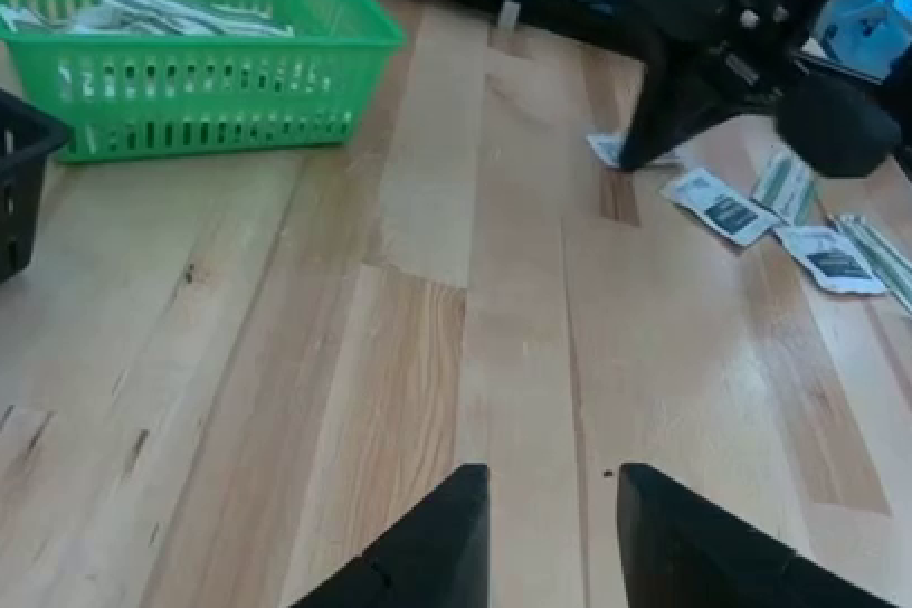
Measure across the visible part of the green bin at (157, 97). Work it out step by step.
Actual size ≈ 13.9 cm
Edge pixels: (14, 63), (385, 63)
Size in the image = 385 − 14 = 371 px
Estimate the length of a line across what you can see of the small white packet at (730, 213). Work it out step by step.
Actual size ≈ 5.9 cm
Edge pixels: (677, 178), (763, 235)
Size in the image = √((763 − 677)² + (235 − 178)²) = 103 px
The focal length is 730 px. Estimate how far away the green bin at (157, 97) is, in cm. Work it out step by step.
Distance = focal length × actual size / size in the image = 730 × 13.9 / 371 = 27.4 cm
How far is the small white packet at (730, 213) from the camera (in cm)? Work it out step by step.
Distance = focal length × actual size / size in the image = 730 × 5.9 / 103 = 41.8 cm
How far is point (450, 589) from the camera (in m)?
0.07
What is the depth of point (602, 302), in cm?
32.4
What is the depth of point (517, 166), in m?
0.38
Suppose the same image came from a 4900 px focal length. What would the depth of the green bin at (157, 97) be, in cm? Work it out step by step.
Distance = focal length × actual size / size in the image = 4900 × 13.9 / 371 = 183.6 cm
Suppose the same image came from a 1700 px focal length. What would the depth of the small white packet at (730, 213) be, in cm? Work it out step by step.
Distance = focal length × actual size / size in the image = 1700 × 5.9 / 103 = 97.4 cm
